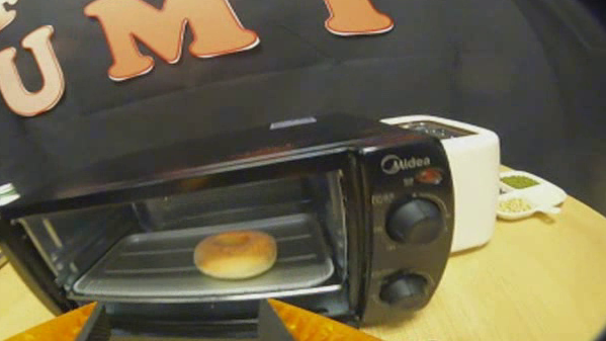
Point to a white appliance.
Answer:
(474, 189)

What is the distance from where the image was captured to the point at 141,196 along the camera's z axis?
17.4 centimetres

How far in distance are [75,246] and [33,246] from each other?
0.06m

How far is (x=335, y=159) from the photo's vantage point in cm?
17.6

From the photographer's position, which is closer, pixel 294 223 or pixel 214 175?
pixel 214 175

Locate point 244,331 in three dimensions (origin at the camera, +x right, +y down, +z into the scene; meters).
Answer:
(-0.036, 0.144, 0.225)

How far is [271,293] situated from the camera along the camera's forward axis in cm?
21.9

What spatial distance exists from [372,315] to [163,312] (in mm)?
167

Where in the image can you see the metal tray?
[141,275]

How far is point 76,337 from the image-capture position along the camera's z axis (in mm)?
83

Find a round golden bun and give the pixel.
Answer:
[235, 254]

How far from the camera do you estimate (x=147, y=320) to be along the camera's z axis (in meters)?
0.23

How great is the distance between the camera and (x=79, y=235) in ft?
0.88

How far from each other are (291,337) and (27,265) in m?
0.25

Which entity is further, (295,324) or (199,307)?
(199,307)

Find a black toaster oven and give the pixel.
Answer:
(404, 220)

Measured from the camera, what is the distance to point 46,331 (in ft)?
0.27

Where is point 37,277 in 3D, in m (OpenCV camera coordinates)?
(-0.226, 0.113, 0.202)

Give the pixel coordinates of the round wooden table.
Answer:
[535,301]

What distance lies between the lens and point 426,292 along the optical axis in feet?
0.69

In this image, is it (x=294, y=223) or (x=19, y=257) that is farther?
(x=294, y=223)

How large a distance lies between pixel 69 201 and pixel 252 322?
174mm
